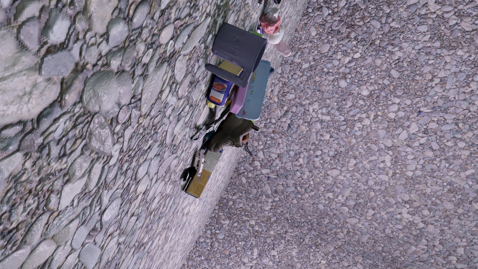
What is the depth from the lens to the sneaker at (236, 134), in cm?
117.1
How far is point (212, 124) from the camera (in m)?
1.037
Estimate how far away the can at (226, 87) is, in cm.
93.8
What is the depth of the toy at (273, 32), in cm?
121.8
